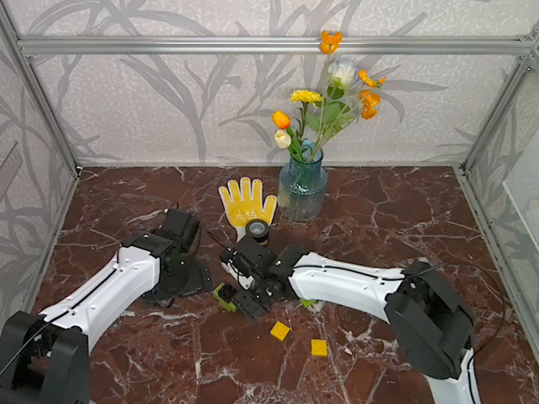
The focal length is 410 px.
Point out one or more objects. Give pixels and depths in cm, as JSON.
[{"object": "blue glass vase", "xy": [301, 183], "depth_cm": 104.0}, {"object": "artificial flower bouquet", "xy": [320, 119], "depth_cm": 96.8}]
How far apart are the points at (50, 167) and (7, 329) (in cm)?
80.5
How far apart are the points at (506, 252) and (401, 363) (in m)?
0.474
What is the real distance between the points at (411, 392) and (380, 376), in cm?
6.4
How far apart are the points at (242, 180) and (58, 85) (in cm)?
53.8
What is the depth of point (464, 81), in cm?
107.3
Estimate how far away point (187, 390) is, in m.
0.836
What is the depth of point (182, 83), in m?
1.064
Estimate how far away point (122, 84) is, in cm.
106.2
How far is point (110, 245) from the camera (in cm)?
106.2
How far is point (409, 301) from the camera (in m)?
0.514
